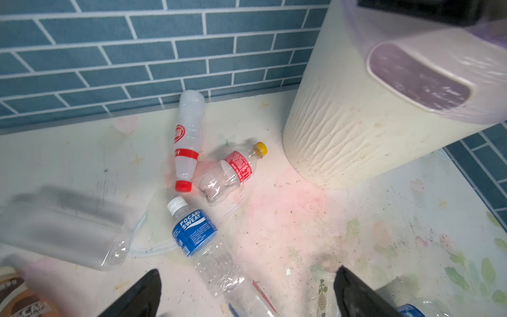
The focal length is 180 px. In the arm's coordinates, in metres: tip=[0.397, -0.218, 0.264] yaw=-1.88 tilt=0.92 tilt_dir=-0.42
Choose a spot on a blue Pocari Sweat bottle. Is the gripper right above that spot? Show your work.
Blue Pocari Sweat bottle: pixel (226, 280)
Spot straight below the gripper: (227, 262)
Error right in the image ≈ -0.001 m
Error up in the image ≈ -0.026 m
Image right, in the arm's axes = (cos(yaw), sin(yaw)) = (cos(-1.88), sin(-1.88)) = (-0.304, -0.953)
Image up, in the arm's axes = (-sin(yaw), cos(yaw)) = (0.953, -0.304)
Move = error right · image right + error up · image up = -0.001 · (-0.304, -0.953) + (-0.026) · (0.953, -0.304) = (-0.024, 0.009) m
Target = tip + move = (0.397, -0.218) + (-0.024, 0.009) = (0.373, -0.209) m
Distance to move = √((-0.024)² + 0.009²) = 0.026 m
Lined up (within 0.02 m)? 0.026 ≥ 0.02, so no
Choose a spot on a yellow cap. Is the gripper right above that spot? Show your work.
Yellow cap: pixel (259, 144)
Spot straight below the gripper: (227, 262)
Error right in the image ≈ 0.055 m
Error up in the image ≈ 0.210 m
Image right, in the arm's axes = (cos(yaw), sin(yaw)) = (cos(-1.88), sin(-1.88)) = (-0.304, -0.953)
Image up, in the arm's axes = (-sin(yaw), cos(yaw)) = (0.953, -0.304)
Move = error right · image right + error up · image up = 0.055 · (-0.304, -0.953) + 0.210 · (0.953, -0.304) = (0.183, -0.116) m
Target = tip + move = (0.397, -0.218) + (0.183, -0.116) = (0.580, -0.334) m
Distance to move = √(0.183² + (-0.116)²) = 0.217 m
Lined up (within 0.02 m)? 0.217 ≥ 0.02, so no
